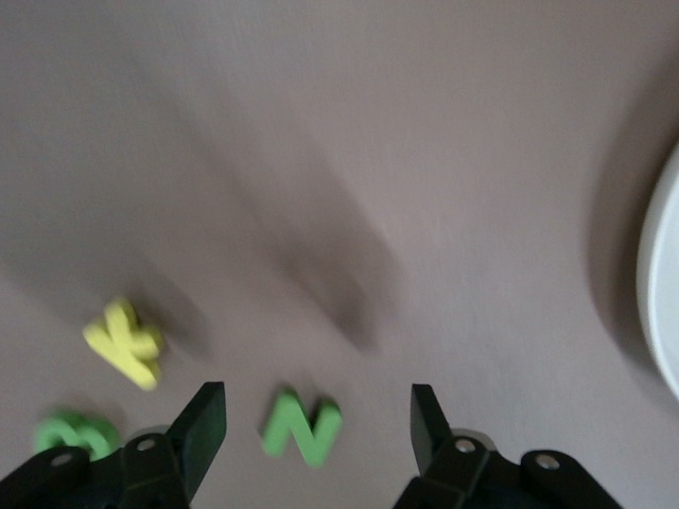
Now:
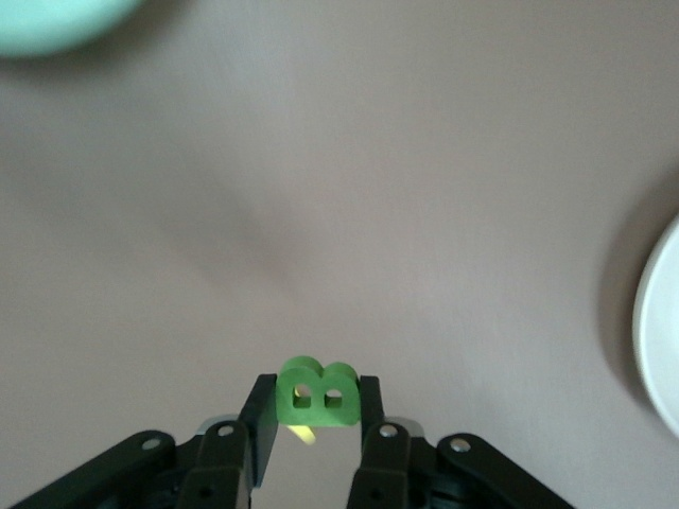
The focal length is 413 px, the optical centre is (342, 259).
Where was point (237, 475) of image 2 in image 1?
on the gripper
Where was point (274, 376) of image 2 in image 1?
on the gripper
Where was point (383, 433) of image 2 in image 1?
on the gripper
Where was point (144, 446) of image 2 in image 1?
on the gripper
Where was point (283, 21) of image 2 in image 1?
out of view
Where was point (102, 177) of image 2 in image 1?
out of view
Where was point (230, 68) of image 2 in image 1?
out of view
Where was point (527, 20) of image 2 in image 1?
out of view
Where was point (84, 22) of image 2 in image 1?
out of view
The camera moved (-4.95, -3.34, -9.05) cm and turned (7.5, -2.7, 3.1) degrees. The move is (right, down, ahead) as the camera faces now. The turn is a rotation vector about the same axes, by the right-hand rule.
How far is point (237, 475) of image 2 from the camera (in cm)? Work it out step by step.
In image 1: it moves with the camera, so can't triangulate
Depth ≈ 9.1 cm
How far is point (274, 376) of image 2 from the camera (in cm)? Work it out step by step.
In image 1: it moves with the camera, so can't triangulate
Depth ≈ 15.9 cm
